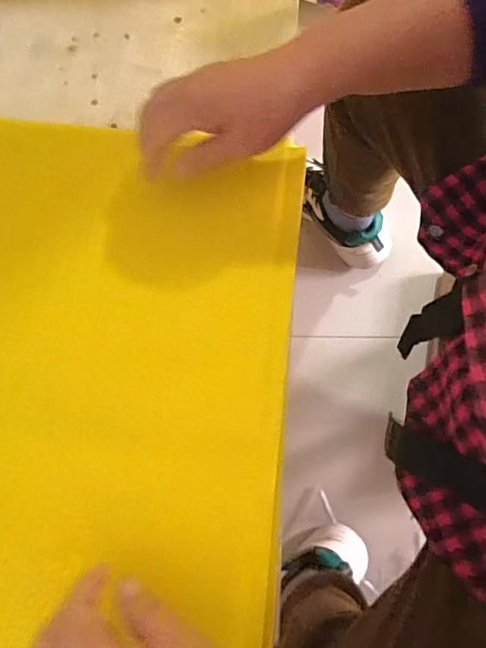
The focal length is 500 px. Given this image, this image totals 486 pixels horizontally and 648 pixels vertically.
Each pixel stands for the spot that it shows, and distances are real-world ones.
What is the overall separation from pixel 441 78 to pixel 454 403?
220 mm

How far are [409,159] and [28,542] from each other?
0.430 metres

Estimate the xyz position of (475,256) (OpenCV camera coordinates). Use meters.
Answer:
(0.169, -0.050, 0.343)

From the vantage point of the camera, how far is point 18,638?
0.351 m

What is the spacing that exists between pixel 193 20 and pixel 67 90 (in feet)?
0.454

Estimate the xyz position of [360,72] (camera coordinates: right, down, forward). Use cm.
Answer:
(7.3, -15.8, 28.3)

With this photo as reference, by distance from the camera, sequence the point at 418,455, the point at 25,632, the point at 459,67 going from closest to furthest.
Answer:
the point at 459,67 < the point at 25,632 < the point at 418,455

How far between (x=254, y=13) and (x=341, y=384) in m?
0.547

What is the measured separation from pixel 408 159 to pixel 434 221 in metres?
0.097

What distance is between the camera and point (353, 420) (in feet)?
2.549

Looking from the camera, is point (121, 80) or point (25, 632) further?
point (121, 80)

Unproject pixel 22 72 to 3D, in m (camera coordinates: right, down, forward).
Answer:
(-0.210, -0.242, 0.461)

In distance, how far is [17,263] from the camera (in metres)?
0.384

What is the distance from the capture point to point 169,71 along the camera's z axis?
440 mm

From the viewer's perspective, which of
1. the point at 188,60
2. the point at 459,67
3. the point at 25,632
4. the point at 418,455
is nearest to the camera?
the point at 459,67

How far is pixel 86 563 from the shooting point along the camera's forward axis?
0.350 m

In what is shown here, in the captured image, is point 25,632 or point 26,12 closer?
point 25,632

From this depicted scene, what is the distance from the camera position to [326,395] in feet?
2.588

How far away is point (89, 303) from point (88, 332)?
2.1 cm

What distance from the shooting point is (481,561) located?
35.2 centimetres

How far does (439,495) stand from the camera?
382 millimetres

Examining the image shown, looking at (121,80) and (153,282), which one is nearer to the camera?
(153,282)

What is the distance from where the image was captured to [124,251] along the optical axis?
378 mm
